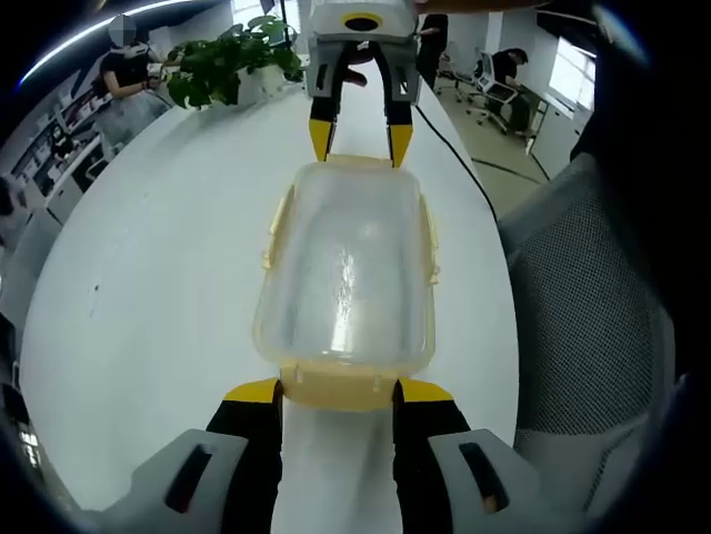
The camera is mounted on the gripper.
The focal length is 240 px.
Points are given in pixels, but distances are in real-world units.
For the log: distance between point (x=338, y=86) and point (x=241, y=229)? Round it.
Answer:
0.19m
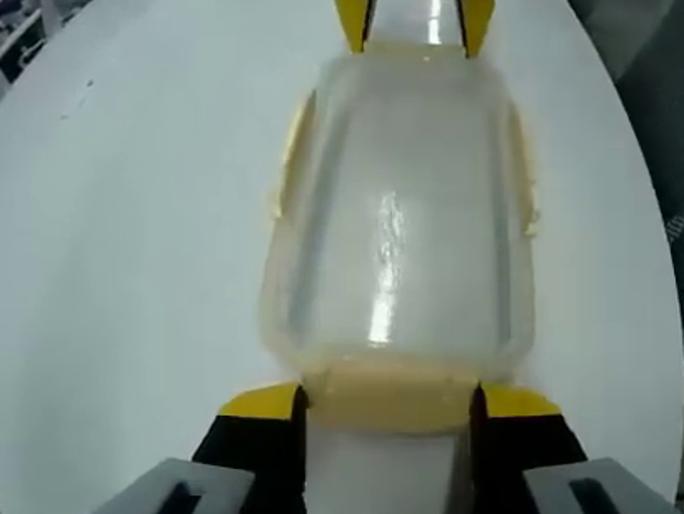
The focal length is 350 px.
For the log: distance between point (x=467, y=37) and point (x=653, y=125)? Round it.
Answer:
0.18m
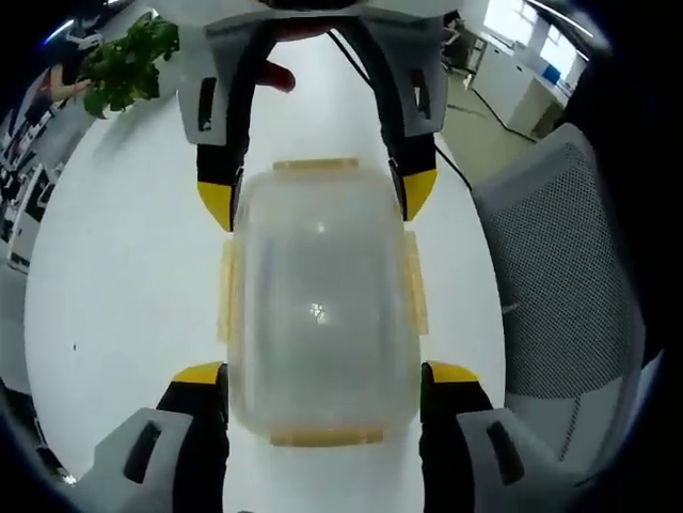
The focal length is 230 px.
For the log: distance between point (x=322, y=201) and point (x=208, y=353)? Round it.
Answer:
0.17m
